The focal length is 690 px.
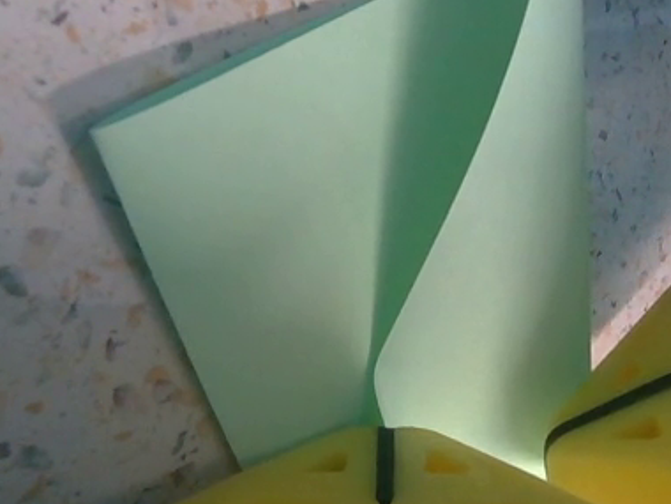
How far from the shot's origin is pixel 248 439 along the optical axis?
0.083m

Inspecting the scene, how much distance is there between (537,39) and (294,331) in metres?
0.057

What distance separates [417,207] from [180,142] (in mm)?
34

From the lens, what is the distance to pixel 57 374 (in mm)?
69

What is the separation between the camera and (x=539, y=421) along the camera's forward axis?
0.373 feet

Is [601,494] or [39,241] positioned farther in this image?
[601,494]

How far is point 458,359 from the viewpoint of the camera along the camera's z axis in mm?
100

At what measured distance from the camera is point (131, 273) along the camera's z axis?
71 millimetres

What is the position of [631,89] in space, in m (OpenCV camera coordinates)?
(0.056, -0.031, 0.125)

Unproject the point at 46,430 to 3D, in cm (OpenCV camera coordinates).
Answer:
(-2.8, 1.7, 6.9)

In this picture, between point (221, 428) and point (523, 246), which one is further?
point (523, 246)

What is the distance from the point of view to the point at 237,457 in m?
0.083

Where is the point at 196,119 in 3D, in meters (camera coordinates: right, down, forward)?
(-0.014, -0.014, 0.072)

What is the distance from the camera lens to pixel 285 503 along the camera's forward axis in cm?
7.1

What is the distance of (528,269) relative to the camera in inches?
4.16

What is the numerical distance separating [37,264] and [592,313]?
101mm

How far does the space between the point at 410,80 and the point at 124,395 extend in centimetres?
5.1

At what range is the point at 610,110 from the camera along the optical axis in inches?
4.79

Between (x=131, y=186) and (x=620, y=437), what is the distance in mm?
66

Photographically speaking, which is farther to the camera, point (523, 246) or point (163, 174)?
point (523, 246)
